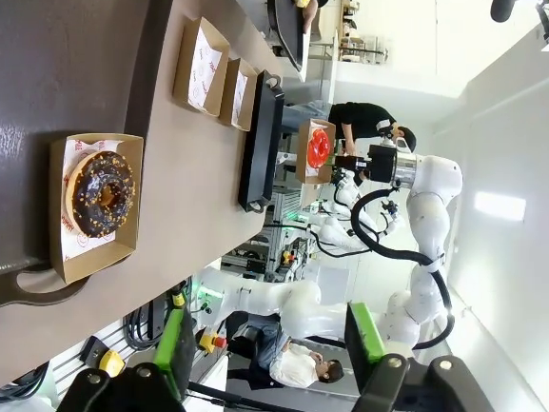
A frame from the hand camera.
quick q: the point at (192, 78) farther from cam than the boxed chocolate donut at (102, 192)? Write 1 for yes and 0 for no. 1
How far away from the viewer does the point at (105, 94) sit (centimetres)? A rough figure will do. 35
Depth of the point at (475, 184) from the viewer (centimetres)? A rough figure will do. 332
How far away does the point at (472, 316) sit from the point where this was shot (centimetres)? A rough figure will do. 291
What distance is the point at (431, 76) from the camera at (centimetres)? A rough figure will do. 397
